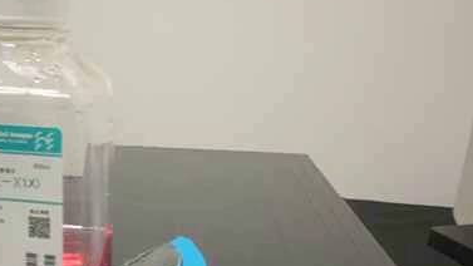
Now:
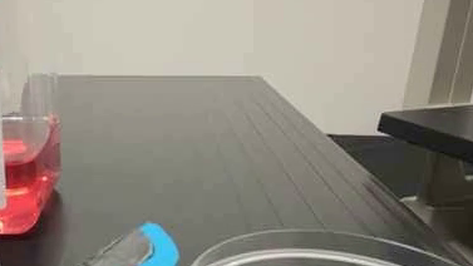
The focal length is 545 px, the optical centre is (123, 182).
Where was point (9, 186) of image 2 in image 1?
out of view
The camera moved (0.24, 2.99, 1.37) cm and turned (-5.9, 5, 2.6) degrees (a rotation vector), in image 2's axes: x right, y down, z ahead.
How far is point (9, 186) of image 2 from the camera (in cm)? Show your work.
In image 1: out of view, so can't triangulate
Depth ≈ 21.3 cm
